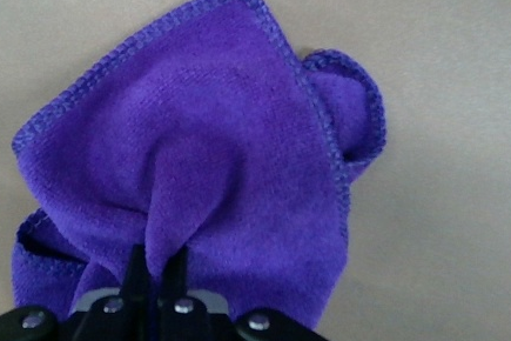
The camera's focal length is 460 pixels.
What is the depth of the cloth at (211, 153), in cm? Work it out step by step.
Physical span ≈ 12.6 cm
Opposite edges: (13, 147), (372, 158)
Span in pixels = √((372 - 13)² + (158 - 147)²) = 359 px
Distance from the camera = focal length · physical span / span in pixels = 460 · 12.6 / 359 = 16.1 cm
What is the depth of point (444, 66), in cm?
16.7
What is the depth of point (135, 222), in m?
0.154
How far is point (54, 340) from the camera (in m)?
0.108
